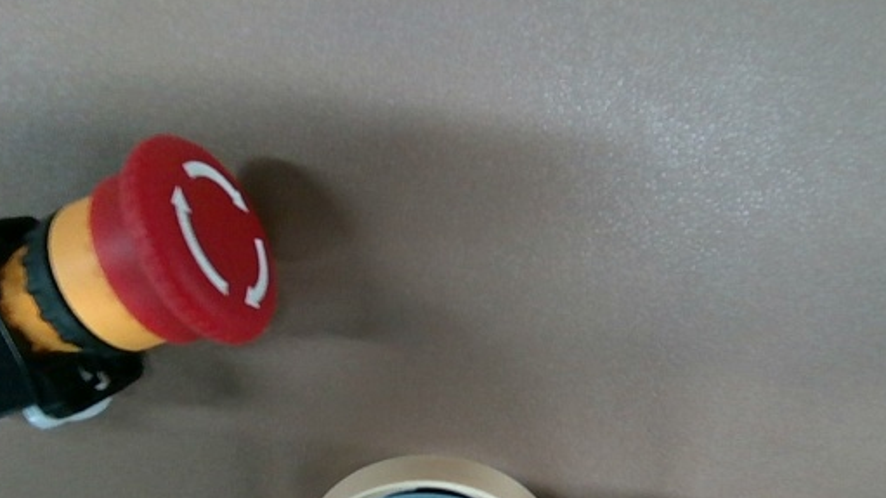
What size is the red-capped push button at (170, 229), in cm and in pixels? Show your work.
Actual size ≈ 3.4 cm
Edge pixels: (127, 160), (241, 343)
Apparent size = √((241 − 127)² + (343 − 160)²) = 216 px
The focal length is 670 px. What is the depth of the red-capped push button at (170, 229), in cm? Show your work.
Depth = focal length × actual size ÷ apparent size = 670 × 3.4 ÷ 216 = 10.5 cm
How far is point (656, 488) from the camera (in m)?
0.153
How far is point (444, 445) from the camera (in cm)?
15.0
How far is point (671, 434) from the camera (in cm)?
15.0
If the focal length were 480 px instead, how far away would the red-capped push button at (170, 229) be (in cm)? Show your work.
Depth = focal length × actual size ÷ apparent size = 480 × 3.4 ÷ 216 = 7.6 cm
